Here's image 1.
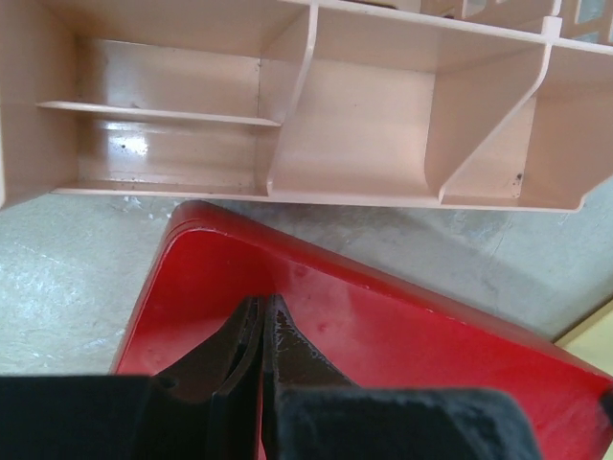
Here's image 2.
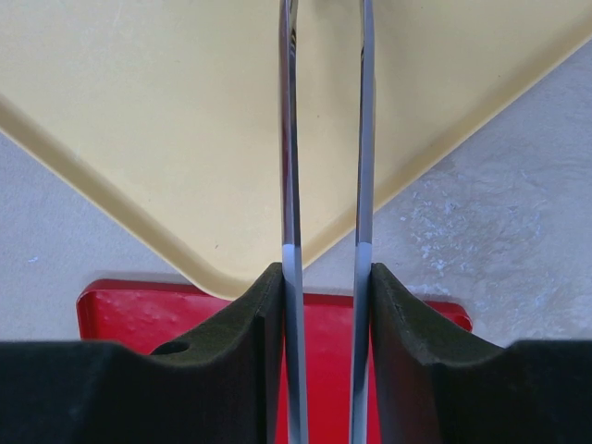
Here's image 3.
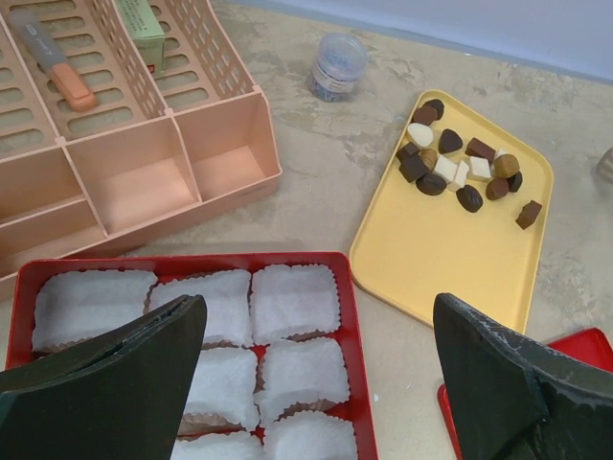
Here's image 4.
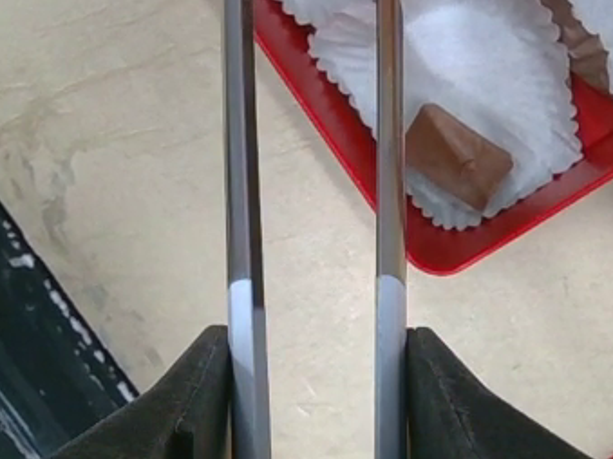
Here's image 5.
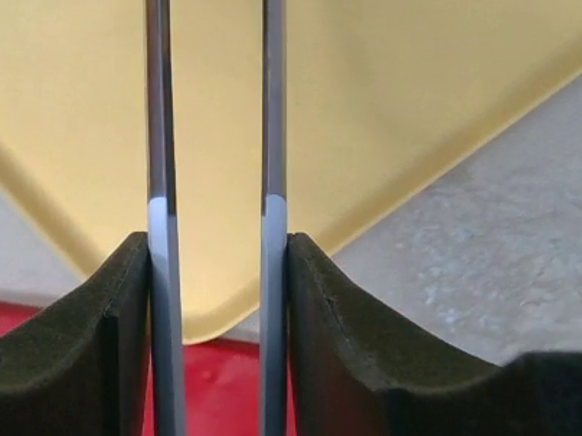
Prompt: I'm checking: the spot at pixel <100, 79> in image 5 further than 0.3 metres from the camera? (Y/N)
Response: N

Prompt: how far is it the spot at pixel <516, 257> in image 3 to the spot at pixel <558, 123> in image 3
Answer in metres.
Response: approximately 0.268 metres

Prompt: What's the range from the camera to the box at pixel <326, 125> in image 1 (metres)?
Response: approximately 0.185 metres

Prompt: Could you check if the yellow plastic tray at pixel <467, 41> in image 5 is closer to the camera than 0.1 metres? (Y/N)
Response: N

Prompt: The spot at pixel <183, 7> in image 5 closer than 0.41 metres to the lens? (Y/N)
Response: Y

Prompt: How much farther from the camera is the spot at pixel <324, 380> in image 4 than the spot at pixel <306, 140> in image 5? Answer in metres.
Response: 0.060 metres

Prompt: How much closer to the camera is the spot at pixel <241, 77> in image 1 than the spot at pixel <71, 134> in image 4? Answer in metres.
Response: 0.138 metres

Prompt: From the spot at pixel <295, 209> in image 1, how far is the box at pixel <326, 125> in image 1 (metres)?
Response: approximately 0.049 metres

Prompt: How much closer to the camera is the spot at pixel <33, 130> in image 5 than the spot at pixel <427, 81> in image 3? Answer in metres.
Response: 0.314 metres

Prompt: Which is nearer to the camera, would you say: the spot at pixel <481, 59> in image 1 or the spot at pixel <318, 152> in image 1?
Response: the spot at pixel <481, 59> in image 1

